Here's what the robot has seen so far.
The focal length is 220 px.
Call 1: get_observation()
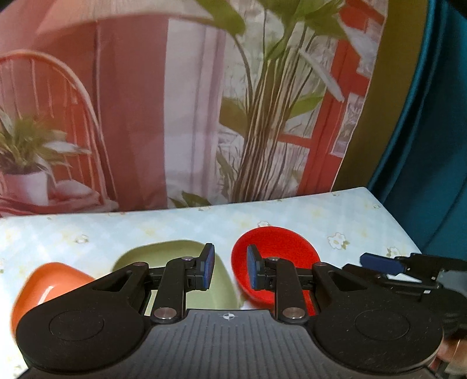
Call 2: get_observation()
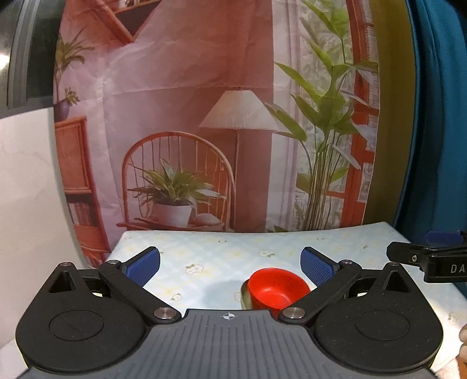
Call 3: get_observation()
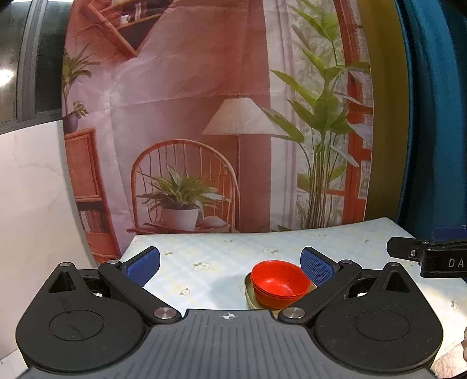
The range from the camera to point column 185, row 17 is 22.0 in.
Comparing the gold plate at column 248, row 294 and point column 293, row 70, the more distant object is point column 293, row 70.
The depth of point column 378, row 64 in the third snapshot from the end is 12.5 in.
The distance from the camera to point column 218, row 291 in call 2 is 18.0 in.
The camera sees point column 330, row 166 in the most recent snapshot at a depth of 27.9 in.
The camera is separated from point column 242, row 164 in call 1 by 16.6 in.
